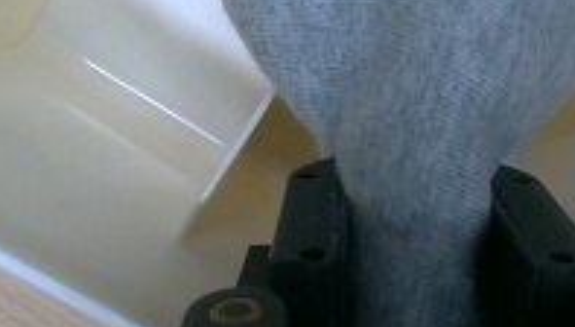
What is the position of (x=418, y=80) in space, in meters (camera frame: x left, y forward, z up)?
(-0.018, 0.086, 0.011)

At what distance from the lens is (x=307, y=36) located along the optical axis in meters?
0.095

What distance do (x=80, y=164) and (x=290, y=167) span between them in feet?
0.178

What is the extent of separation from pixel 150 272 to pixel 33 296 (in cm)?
8.9

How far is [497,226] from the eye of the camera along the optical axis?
8.3 centimetres

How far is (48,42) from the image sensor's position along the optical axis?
15.9 centimetres

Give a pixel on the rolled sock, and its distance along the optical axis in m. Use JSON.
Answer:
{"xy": [424, 89], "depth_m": 0.086}

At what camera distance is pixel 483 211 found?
0.283 ft

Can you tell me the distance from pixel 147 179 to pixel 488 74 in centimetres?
7.8

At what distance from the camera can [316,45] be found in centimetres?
9.5

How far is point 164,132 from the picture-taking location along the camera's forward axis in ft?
0.515

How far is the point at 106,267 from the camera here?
3.93 inches

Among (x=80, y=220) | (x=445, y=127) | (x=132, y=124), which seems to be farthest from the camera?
(x=132, y=124)

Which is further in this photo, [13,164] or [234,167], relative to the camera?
[234,167]

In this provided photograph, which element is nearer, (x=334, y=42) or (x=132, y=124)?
(x=334, y=42)

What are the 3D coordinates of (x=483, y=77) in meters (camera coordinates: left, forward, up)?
(-0.027, 0.086, 0.012)

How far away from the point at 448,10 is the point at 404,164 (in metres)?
0.022

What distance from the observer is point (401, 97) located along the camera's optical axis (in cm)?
8.7
